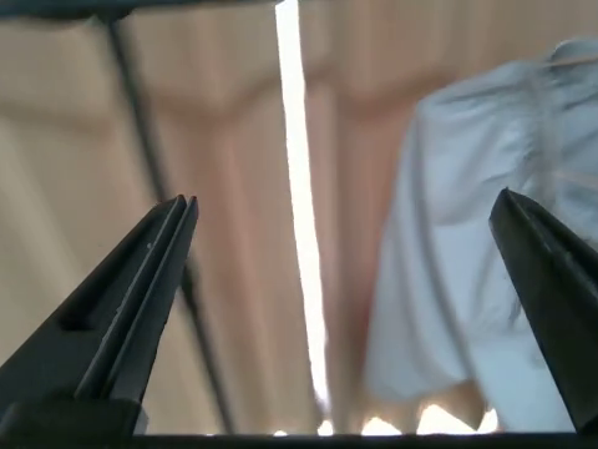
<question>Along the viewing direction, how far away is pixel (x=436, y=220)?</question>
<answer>approximately 563 mm</answer>
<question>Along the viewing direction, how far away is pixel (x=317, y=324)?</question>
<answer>approximately 814 mm</answer>
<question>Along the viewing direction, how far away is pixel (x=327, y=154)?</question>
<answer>approximately 579 mm</answer>
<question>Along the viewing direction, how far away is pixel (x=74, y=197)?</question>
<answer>approximately 644 mm</answer>
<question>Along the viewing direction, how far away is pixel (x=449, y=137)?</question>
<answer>approximately 508 mm</answer>
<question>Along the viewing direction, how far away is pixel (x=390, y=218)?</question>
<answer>approximately 658 mm</answer>
